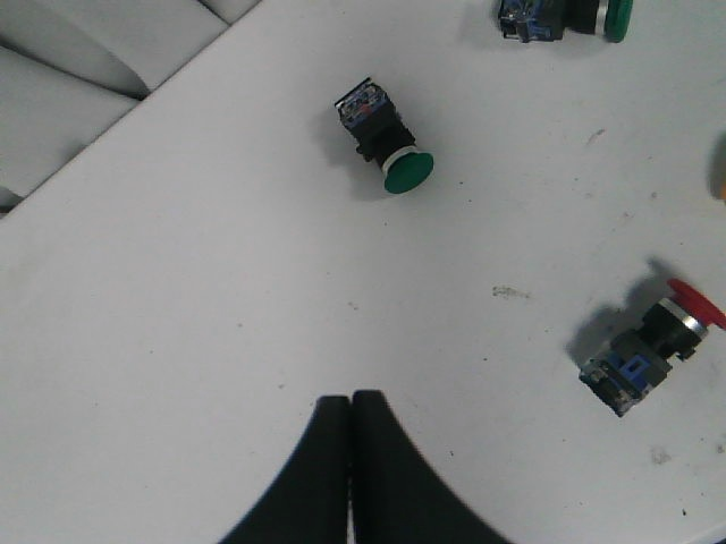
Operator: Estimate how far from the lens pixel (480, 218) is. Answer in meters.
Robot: 0.384 meters
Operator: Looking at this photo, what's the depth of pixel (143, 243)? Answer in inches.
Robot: 18.6 inches
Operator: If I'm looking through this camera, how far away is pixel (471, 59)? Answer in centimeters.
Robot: 39.8 centimeters
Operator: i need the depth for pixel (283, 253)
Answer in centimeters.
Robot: 43.0 centimeters
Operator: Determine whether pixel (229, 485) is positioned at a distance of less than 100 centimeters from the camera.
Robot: yes
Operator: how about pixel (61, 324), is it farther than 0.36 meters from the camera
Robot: yes
